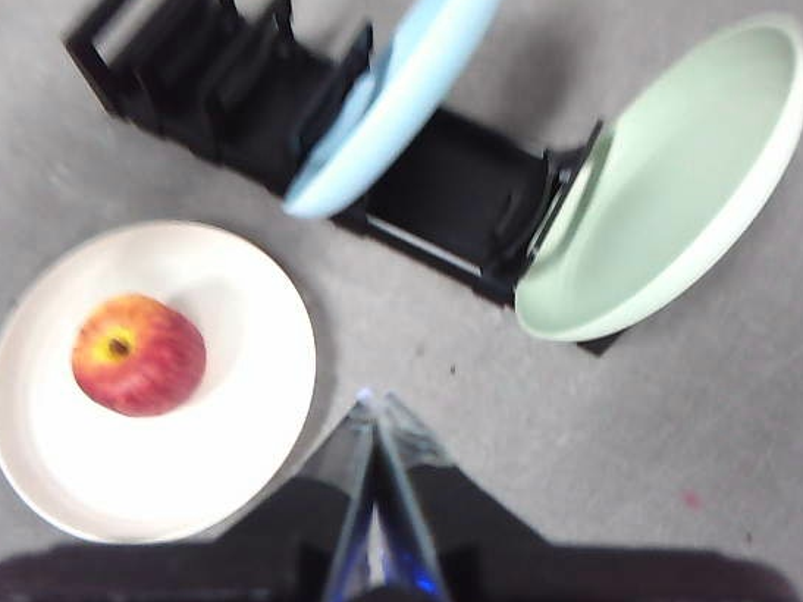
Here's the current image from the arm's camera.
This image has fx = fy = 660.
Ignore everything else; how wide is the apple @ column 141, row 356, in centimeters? approx. 7.2 cm
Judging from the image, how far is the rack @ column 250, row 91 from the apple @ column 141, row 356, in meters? approx. 0.223 m
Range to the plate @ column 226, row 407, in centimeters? approx. 42.2 cm
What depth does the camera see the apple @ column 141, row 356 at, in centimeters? approx. 36.6 cm
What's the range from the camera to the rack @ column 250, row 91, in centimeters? approx. 48.9 cm
